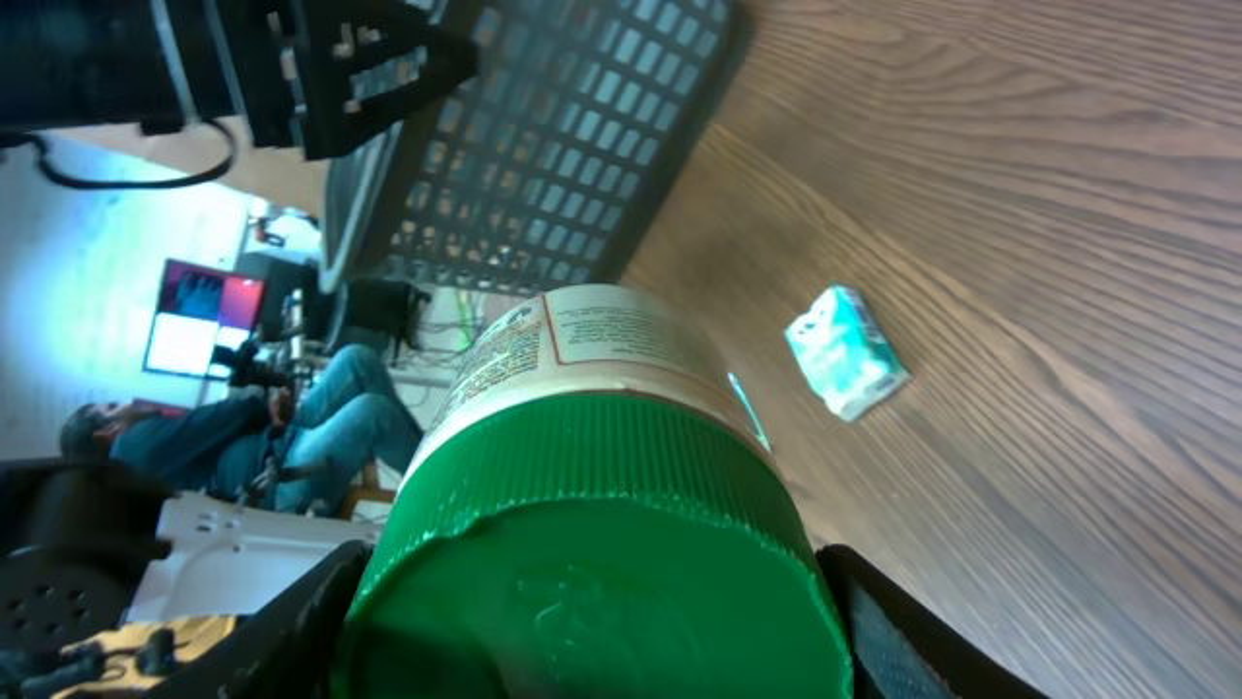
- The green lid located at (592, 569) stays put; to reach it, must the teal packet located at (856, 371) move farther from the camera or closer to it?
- closer
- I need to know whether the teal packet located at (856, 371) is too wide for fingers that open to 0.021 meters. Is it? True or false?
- true
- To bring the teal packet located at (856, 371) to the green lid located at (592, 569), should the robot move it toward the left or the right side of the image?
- left
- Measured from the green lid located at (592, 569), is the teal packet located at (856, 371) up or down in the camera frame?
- up
